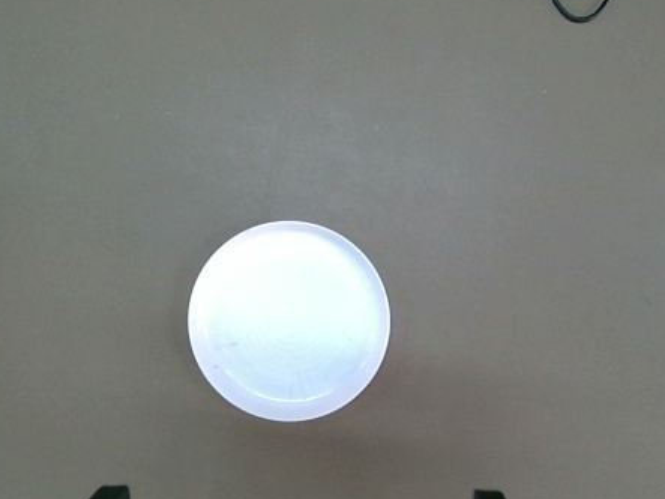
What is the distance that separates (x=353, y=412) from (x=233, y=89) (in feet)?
1.06

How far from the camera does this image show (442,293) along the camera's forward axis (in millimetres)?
548

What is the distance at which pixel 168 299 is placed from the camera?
21.65 inches

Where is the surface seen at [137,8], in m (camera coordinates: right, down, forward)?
(-0.178, -0.219, 0.549)

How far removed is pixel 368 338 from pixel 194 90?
280mm

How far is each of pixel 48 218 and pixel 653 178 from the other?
57.0 centimetres

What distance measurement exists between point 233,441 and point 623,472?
38.3 cm

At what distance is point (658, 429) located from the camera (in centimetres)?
54.6

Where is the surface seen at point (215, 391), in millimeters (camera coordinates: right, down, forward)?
(-112, 136, 550)

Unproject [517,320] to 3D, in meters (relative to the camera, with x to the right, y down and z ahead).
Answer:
(0.176, 0.068, 0.547)

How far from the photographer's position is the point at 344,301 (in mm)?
543

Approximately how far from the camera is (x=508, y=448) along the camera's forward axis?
0.55 meters

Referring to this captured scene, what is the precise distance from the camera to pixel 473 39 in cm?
54.7

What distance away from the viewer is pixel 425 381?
1.798 ft

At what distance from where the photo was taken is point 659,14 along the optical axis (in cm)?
54.5

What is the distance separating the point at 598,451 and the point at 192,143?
488 mm

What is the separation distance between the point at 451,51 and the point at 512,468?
400 mm

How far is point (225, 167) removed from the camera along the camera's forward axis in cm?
54.9
